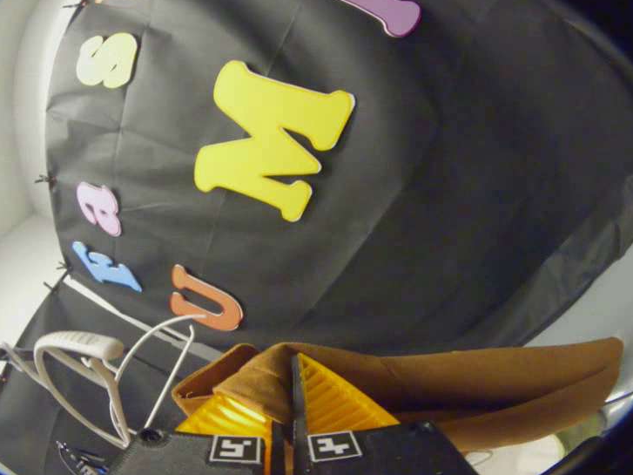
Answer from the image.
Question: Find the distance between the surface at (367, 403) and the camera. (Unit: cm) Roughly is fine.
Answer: 9 cm

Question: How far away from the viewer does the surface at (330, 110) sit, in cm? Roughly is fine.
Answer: 50 cm

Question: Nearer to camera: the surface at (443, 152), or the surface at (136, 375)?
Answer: the surface at (443, 152)

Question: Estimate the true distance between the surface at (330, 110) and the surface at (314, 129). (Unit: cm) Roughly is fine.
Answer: 6 cm

